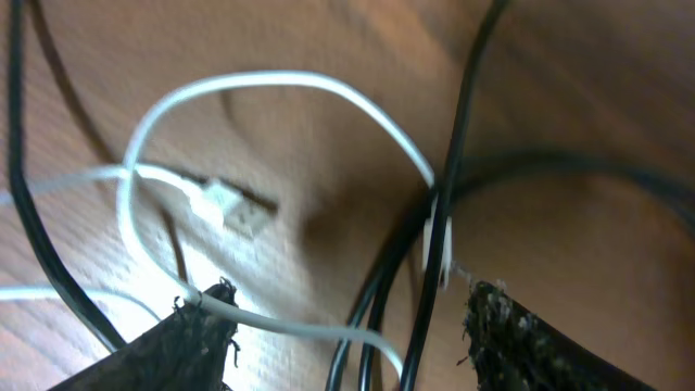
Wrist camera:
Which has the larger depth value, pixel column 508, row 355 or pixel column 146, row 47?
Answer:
Pixel column 146, row 47 lies farther out.
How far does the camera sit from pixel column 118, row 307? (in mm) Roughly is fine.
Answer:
Maybe 138 mm.
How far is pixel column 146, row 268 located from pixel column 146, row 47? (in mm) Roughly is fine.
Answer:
It comes to 86 mm.
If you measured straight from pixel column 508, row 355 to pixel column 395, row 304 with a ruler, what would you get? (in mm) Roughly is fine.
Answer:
Best guess: 78 mm.
